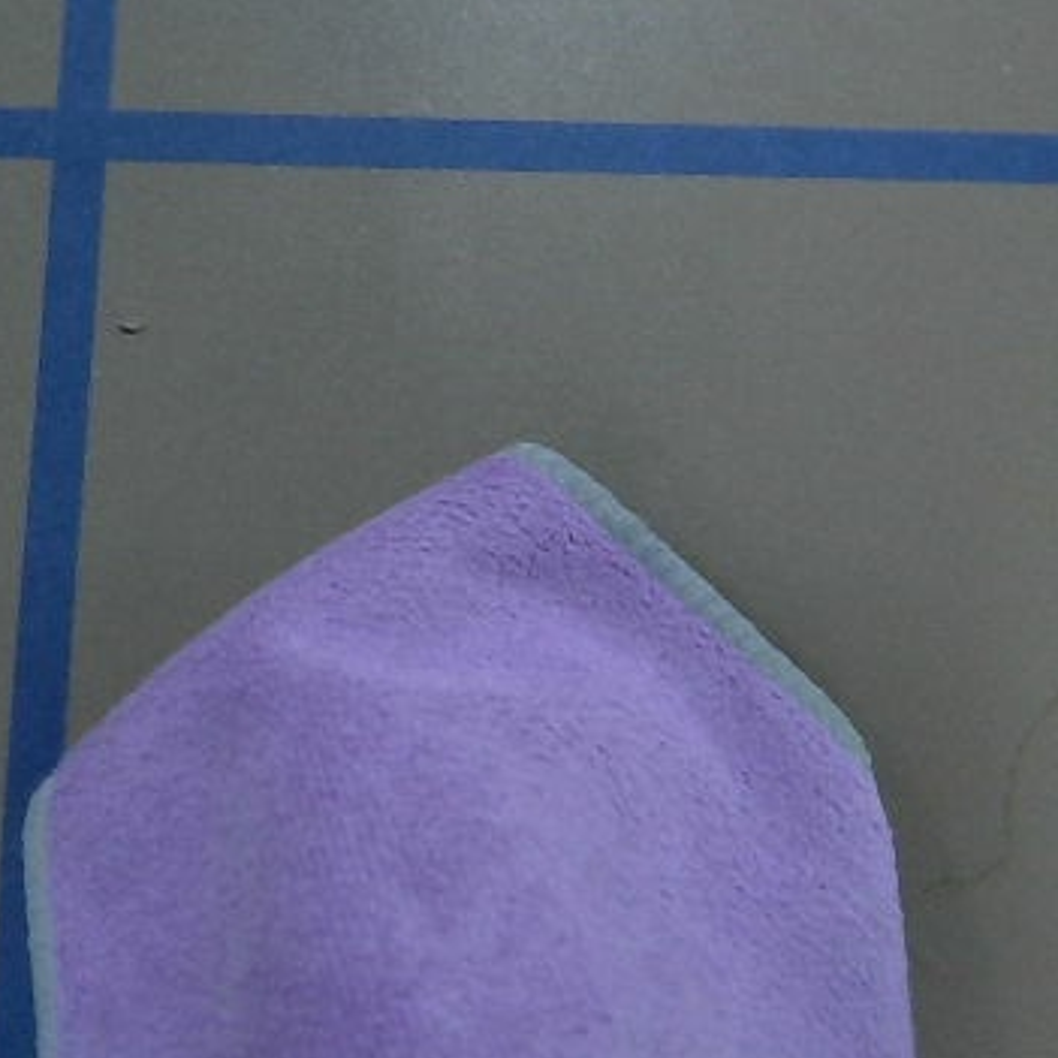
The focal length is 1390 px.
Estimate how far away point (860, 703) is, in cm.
25.2
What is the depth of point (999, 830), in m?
0.249
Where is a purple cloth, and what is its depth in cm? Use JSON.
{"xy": [459, 869], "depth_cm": 18.5}
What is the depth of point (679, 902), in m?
0.215
